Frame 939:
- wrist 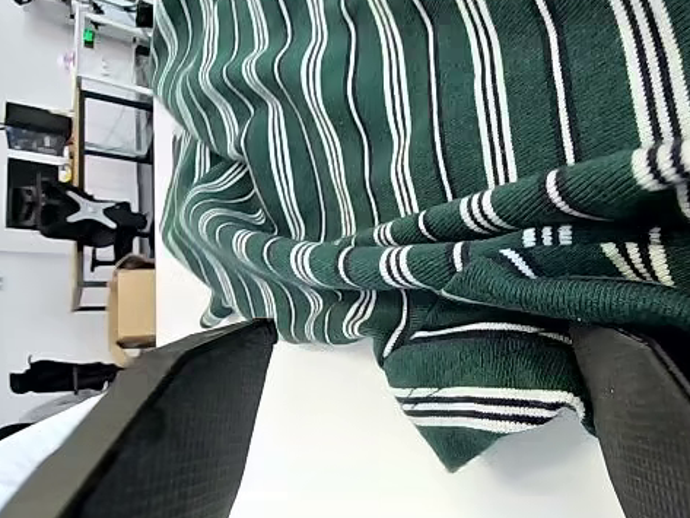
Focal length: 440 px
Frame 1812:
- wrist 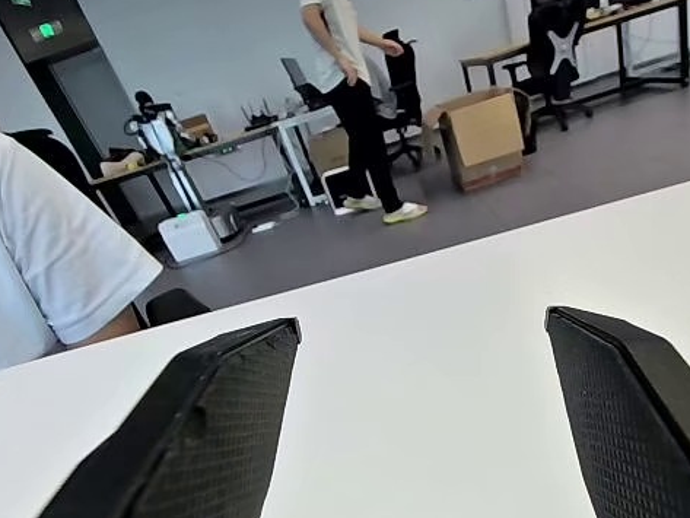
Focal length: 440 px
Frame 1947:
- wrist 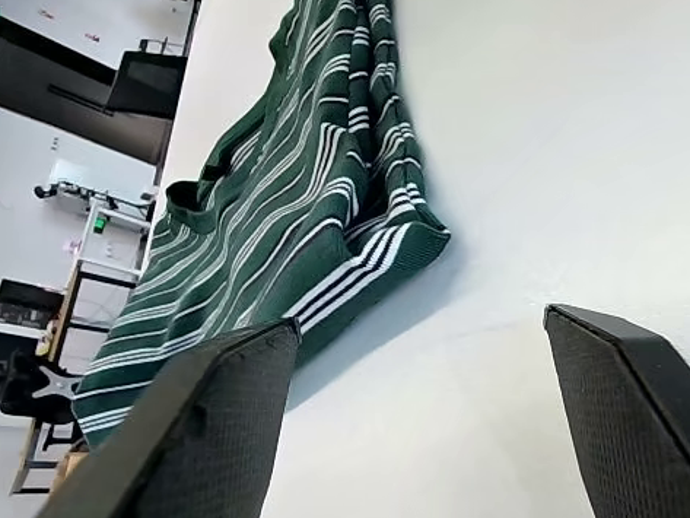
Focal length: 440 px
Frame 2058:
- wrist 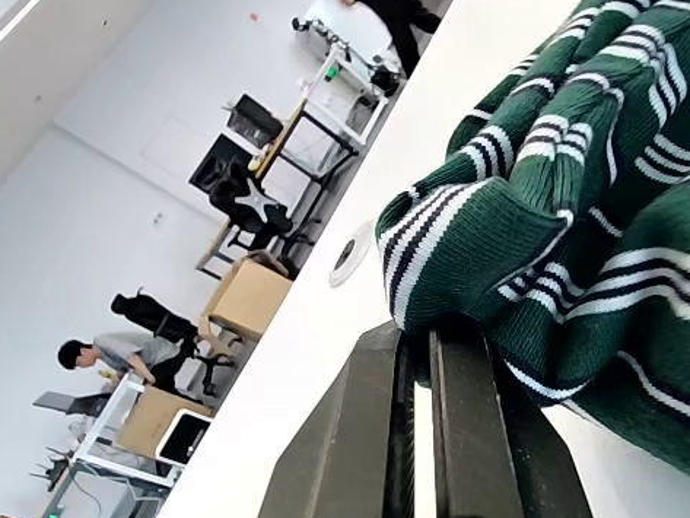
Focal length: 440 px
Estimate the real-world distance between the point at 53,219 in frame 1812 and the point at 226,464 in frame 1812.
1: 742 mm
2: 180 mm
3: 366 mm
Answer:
1
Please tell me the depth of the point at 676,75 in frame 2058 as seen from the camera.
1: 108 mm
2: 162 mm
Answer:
1
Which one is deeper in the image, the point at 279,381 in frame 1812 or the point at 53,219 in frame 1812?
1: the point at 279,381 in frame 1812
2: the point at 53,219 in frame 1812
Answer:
2
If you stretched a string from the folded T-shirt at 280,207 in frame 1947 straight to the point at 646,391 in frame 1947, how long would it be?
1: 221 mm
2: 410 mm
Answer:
1
